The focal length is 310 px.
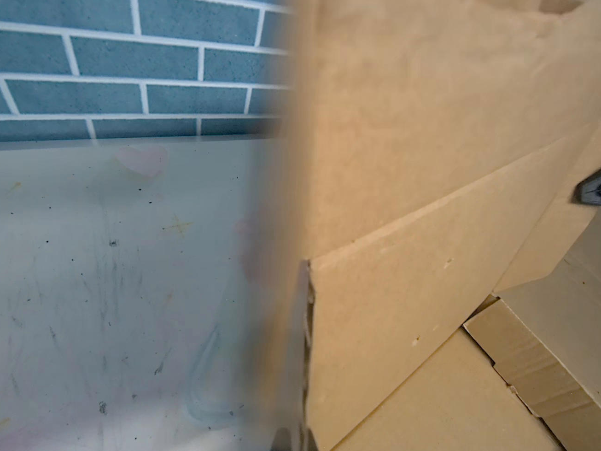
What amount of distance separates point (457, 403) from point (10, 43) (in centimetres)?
51.4

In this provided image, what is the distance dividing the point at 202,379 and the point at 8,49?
32.8 cm

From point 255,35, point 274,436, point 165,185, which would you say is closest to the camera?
point 274,436

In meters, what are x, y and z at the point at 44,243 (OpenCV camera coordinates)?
(-0.227, 0.015, 0.267)

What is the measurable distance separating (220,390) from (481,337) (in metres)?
0.263

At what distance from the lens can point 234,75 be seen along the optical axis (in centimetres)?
39.9

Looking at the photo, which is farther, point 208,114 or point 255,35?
point 208,114

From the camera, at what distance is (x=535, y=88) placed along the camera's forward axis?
0.104 metres

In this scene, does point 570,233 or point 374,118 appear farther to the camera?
point 570,233

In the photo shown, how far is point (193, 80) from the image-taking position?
15.04 inches

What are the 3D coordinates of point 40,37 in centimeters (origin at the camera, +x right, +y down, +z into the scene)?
(-23.7, -15.9, 29.5)

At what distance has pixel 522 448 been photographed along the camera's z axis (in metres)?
0.278

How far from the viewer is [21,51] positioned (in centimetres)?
29.6

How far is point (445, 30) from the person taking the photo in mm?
64

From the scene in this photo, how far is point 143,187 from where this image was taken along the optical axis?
1.093ft

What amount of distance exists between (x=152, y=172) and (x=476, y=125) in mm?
335

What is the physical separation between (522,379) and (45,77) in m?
0.550

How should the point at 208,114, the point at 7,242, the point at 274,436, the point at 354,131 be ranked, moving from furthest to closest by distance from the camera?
the point at 208,114, the point at 7,242, the point at 274,436, the point at 354,131

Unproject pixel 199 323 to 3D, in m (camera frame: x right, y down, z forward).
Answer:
(-0.090, 0.081, 0.264)

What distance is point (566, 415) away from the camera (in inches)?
10.85

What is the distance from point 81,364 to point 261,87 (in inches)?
13.95

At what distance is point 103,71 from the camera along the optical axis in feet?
1.099

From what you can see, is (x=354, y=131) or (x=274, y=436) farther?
(x=274, y=436)
